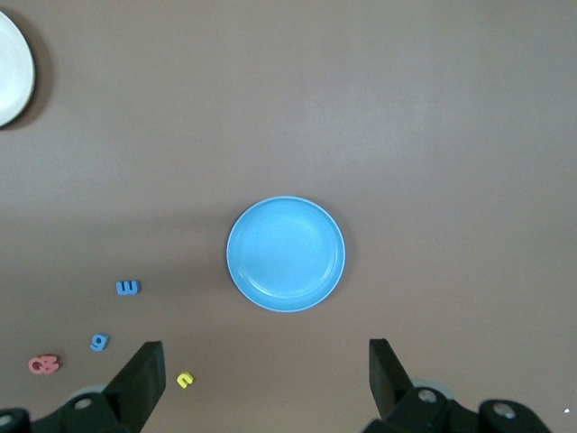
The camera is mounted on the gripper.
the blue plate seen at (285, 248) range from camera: 23.6 inches
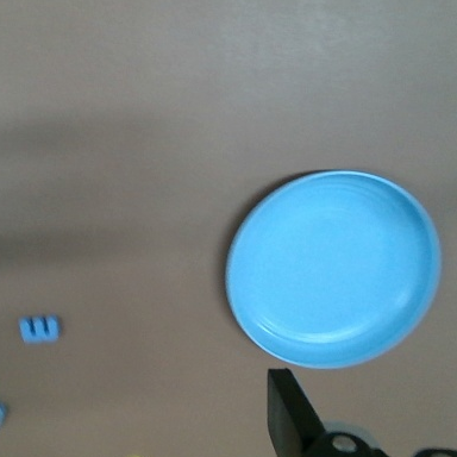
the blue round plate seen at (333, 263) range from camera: 17.6 inches
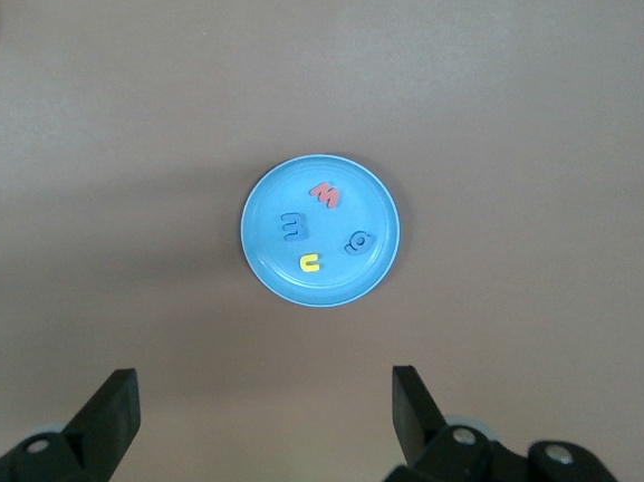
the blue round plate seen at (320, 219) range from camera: 21.9 inches
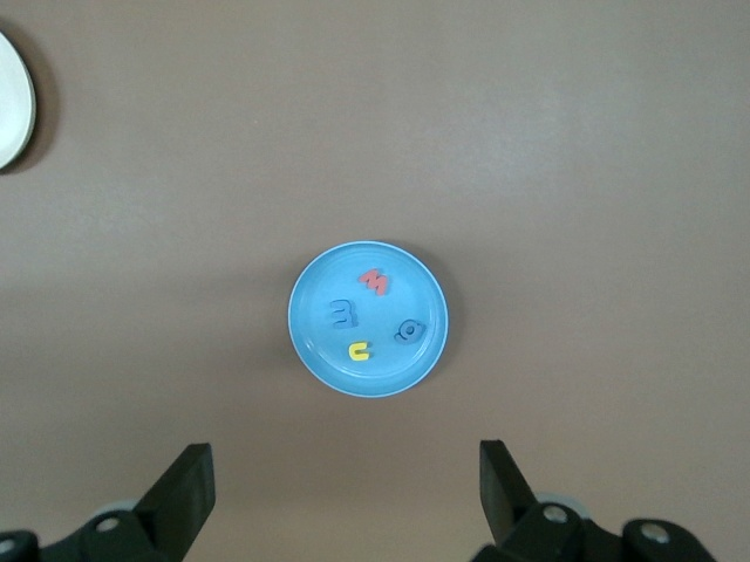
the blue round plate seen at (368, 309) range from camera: 22.6 inches
